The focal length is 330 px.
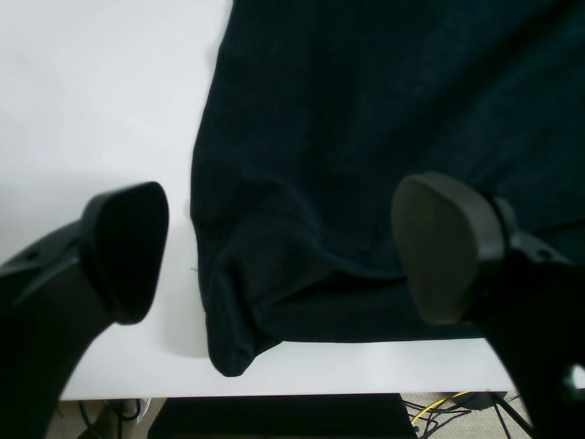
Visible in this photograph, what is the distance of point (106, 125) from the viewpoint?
8.94 inches

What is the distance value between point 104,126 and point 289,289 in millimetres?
168

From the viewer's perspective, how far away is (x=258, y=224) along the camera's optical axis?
0.728 feet

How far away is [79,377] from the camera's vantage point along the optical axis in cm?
25.4

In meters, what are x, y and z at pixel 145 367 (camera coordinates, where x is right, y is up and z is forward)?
(-0.111, -0.112, 0.249)

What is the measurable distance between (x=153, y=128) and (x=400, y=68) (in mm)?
166

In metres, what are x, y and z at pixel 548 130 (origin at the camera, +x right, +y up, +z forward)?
(0.163, 0.057, 0.208)

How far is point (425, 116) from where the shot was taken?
210mm

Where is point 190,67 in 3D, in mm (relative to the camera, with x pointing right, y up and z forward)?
(-67, 100, 218)

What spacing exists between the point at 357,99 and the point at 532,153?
0.117m

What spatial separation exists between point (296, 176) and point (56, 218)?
17.5 cm

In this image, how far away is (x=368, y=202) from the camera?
0.217 meters

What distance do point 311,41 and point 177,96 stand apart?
0.094 metres

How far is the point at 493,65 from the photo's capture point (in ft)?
0.666

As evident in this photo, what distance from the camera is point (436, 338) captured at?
229 millimetres

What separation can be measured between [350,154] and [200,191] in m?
0.104

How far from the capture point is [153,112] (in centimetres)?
22.3

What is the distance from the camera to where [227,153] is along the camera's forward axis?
22.3 cm
